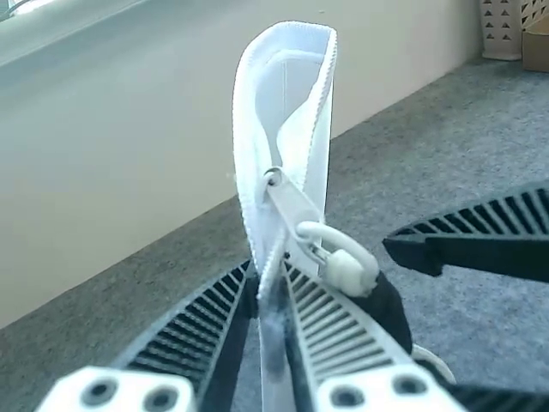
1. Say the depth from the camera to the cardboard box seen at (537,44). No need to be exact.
54 cm
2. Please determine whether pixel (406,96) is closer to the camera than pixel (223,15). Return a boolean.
False
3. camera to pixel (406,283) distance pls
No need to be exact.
32 cm
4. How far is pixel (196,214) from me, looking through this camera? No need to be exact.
53 cm
